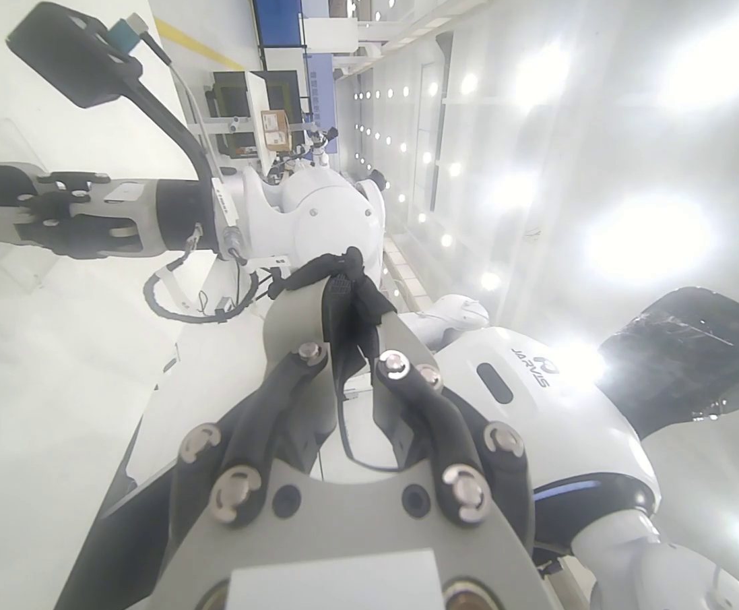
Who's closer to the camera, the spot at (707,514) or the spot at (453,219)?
The spot at (707,514).
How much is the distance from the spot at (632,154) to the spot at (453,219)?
Approximately 9.3 feet.
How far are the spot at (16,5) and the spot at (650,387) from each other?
Approximately 2.9 feet.
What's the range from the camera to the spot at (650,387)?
Approximately 1.6 feet.
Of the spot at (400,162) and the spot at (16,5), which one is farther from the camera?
The spot at (400,162).
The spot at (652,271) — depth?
Approximately 10.5 feet.
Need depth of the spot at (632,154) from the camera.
Approximately 10.2 feet.
